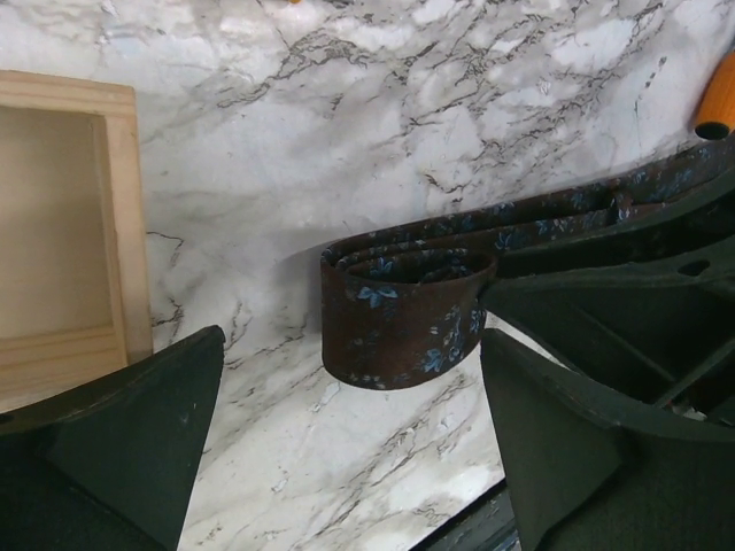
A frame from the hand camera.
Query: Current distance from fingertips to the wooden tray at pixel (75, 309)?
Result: 3.8 inches
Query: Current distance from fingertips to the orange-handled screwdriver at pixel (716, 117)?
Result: 14.2 inches
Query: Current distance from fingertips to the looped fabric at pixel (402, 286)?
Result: 1.2 inches
